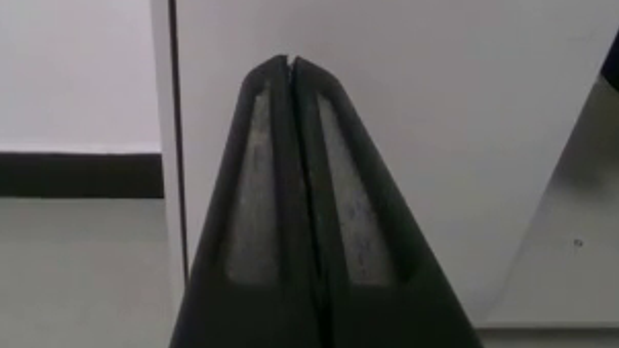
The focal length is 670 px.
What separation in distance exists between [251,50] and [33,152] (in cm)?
49.7

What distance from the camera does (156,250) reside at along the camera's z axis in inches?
30.58

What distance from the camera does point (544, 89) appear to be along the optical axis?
0.415m

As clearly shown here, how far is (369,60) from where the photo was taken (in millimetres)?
380

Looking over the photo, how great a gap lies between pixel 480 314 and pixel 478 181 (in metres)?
0.167

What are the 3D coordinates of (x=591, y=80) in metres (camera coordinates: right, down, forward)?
(0.165, -0.057, 0.417)

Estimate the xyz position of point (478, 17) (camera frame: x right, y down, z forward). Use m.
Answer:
(0.090, -0.086, 0.371)

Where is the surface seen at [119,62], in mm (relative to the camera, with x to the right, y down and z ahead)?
(-203, -119, 694)

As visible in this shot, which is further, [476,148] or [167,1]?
[476,148]

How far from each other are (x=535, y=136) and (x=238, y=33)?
0.207 m

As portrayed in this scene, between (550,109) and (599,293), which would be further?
(599,293)

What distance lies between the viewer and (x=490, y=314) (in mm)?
600

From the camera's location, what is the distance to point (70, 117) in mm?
739

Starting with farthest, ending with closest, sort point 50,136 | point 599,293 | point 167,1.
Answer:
point 50,136 → point 599,293 → point 167,1

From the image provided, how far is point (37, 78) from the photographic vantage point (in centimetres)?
69.8

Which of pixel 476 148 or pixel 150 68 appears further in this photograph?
pixel 150 68

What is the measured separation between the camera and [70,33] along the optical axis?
663 millimetres

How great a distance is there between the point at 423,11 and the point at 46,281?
55.8 cm

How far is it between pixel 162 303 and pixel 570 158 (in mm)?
462

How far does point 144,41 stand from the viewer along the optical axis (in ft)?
2.208

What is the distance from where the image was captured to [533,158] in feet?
1.505

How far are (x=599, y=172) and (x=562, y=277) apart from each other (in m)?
0.153

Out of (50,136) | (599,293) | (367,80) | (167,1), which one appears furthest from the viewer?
(50,136)
